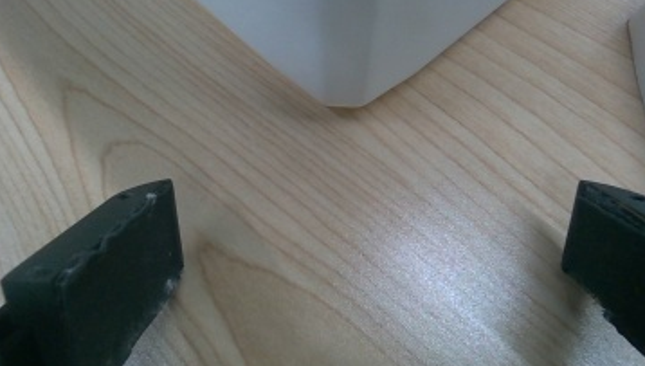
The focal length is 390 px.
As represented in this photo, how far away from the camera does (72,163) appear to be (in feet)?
0.370

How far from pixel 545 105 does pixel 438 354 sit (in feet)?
0.259

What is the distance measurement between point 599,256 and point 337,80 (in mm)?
69

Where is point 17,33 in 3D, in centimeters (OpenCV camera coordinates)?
(-10.5, -5.1, 13.5)

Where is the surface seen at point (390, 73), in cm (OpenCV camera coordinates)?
(1.8, -2.9, 10.3)

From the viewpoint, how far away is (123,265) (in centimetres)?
6.8

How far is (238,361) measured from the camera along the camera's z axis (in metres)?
0.090

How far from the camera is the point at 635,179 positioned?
0.341 ft

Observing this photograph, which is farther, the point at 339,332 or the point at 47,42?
the point at 47,42

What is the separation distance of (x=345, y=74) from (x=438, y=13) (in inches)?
1.08

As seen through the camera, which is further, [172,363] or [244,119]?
[244,119]

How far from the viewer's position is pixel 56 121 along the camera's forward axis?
119 millimetres

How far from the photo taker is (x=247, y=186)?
0.108 m

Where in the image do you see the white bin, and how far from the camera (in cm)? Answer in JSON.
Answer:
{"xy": [361, 17], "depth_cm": 8.1}

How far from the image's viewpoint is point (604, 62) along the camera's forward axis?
0.121 meters

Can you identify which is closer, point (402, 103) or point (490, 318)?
point (490, 318)

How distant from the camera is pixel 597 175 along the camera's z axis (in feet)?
0.344

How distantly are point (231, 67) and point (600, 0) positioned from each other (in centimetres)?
13.1
